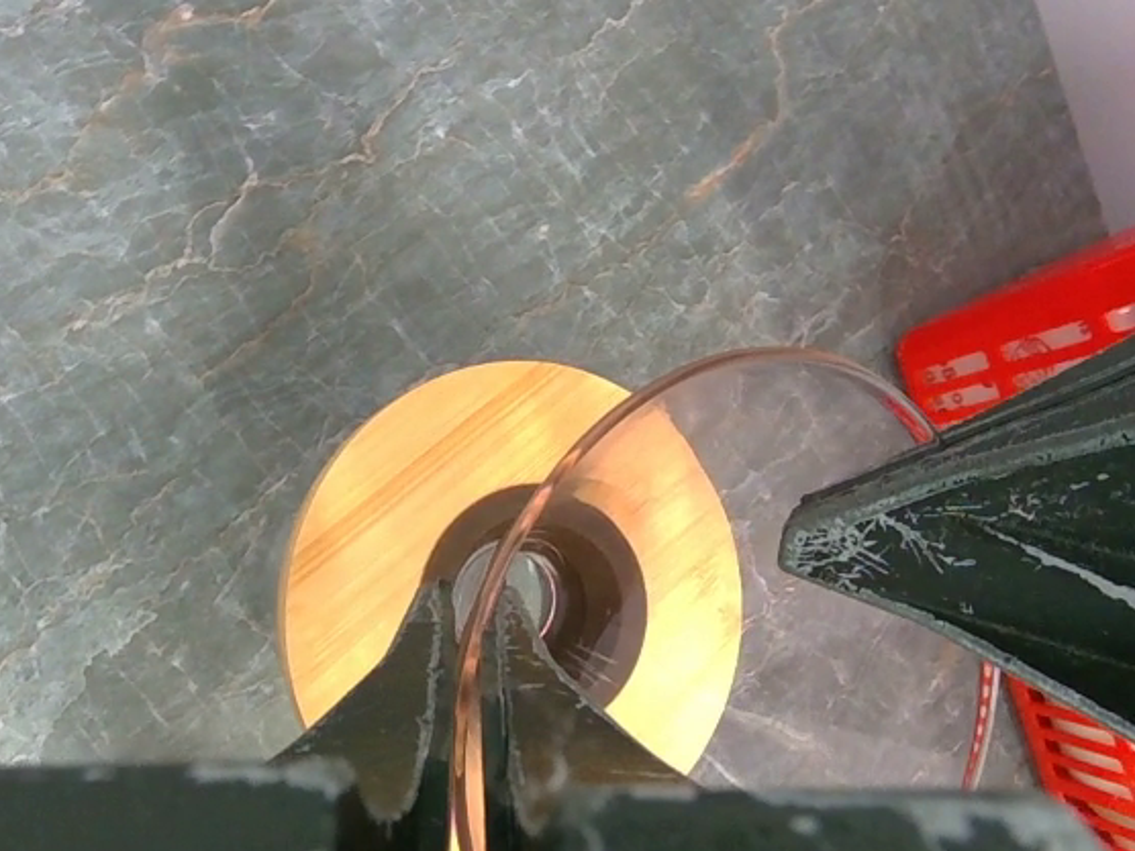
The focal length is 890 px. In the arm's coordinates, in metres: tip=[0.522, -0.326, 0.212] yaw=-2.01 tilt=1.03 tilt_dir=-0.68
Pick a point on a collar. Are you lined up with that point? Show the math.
Collar: at (399, 480)
Where the gripper would land if lowered vertically: (287, 594)
Gap right in the image ~ 0.001 m
Gap up in the image ~ 0.026 m
Image right, in the arm's axes = (cos(yaw), sin(yaw)) = (cos(-2.01), sin(-2.01)) = (-0.425, -0.905)
Image up, in the arm's axes = (-sin(yaw), cos(yaw)) = (0.905, -0.425)
Move = gap right * image right + gap up * image up = 0.001 * (-0.425, -0.905) + 0.026 * (0.905, -0.425) = (0.023, -0.012) m
New position = tip + move = (0.522, -0.326) + (0.023, -0.012) = (0.545, -0.338) m
Distance to move = sqrt(0.023**2 + (-0.012)**2) = 0.026 m
Lined up (within 0.02 m)? 0.026 >= 0.02, so no
